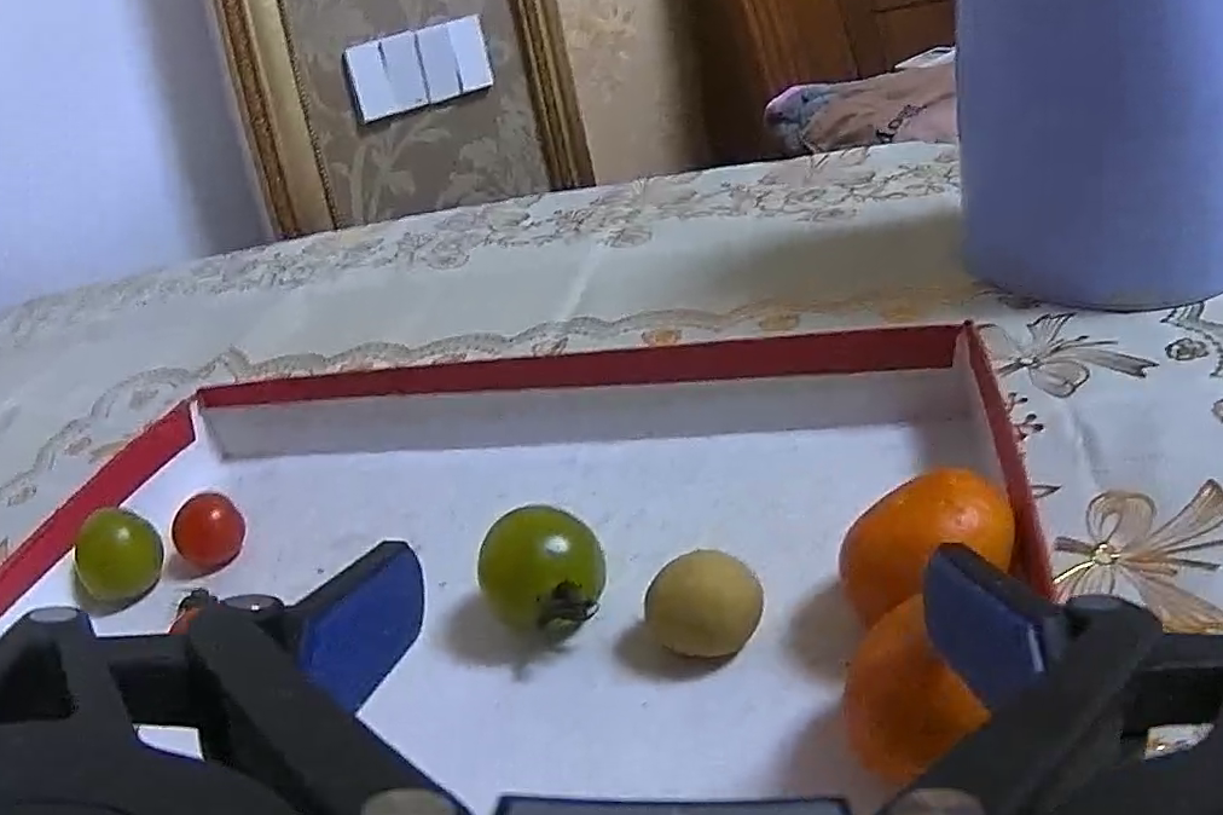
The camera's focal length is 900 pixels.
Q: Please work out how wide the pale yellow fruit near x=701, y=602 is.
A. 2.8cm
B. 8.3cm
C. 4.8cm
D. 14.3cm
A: A. 2.8cm
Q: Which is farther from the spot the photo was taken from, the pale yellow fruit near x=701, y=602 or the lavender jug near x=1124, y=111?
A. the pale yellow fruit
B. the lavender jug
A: B. the lavender jug
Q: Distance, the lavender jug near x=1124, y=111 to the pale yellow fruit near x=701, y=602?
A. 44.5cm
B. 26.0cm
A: B. 26.0cm
